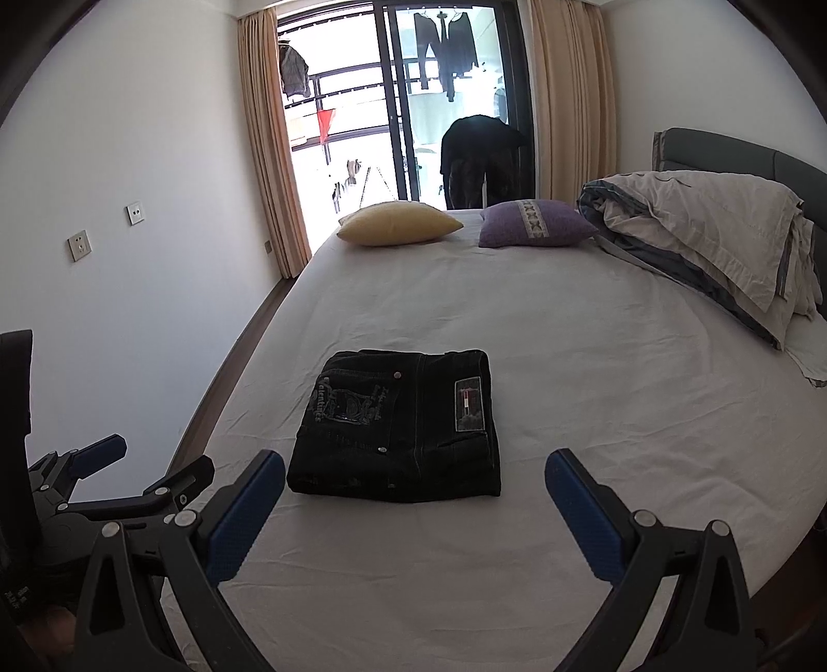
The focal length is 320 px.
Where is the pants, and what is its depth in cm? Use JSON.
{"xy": [401, 429], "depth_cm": 37.0}
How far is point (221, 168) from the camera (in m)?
1.41
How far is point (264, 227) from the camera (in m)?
2.13
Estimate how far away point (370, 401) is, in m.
0.40
